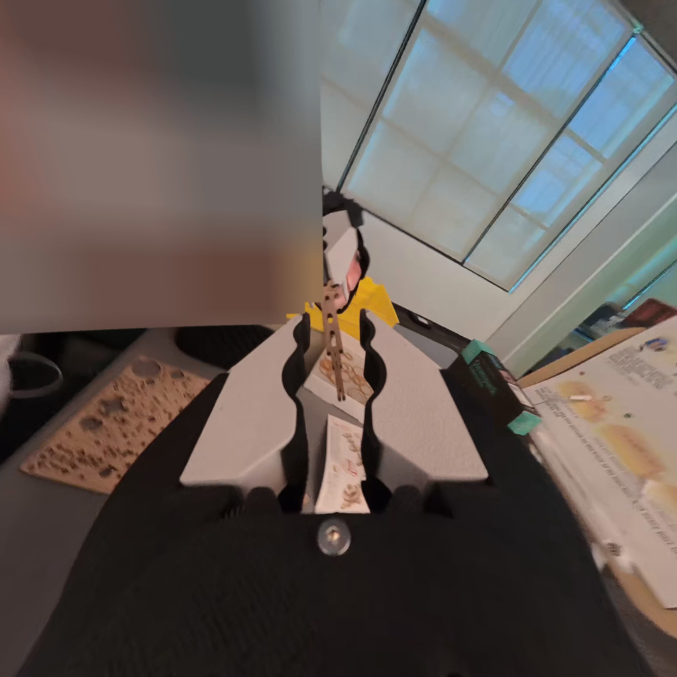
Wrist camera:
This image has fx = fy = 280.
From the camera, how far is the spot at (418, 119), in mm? 2450
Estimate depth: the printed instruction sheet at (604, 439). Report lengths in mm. 382
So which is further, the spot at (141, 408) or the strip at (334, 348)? spot at (141, 408)
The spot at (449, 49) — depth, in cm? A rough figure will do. 222
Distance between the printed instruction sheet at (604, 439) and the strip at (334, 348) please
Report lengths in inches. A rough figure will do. 18
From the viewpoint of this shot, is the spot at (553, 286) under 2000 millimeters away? no
